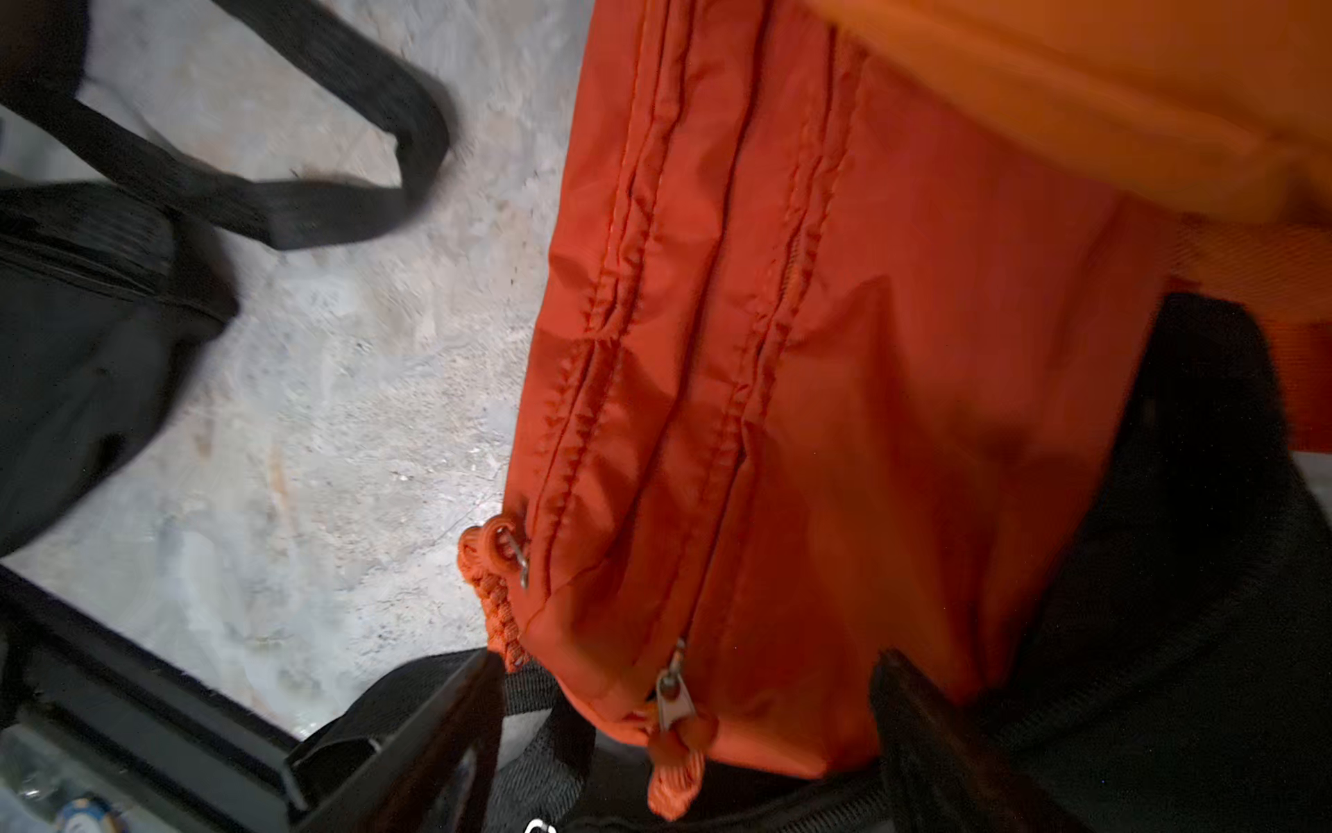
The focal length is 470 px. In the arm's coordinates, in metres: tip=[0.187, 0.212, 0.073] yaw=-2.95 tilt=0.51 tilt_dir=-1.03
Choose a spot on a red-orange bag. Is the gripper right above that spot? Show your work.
Red-orange bag: at (829, 361)
Going straight down, the gripper lands at: (709, 596)
Gap right in the picture ≈ 0.034 m
Gap up in the picture ≈ 0.066 m
Picture right, in the arm's axes = (cos(yaw), sin(yaw)) = (cos(-2.95), sin(-2.95)) = (-0.982, -0.190)
Picture up, in the arm's axes = (-sin(yaw), cos(yaw)) = (0.190, -0.982)
Move = gap right × picture right + gap up × picture up = 0.034 × (-0.982, -0.190) + 0.066 × (0.190, -0.982) = (-0.021, -0.071) m
Goal = tip + move = (0.187, 0.212) + (-0.021, -0.071) = (0.166, 0.141) m
Distance to move = √((-0.021)² + (-0.071)²) = 0.074 m
Lined up (within 0.02 m)? 0.074 ≥ 0.02, so no
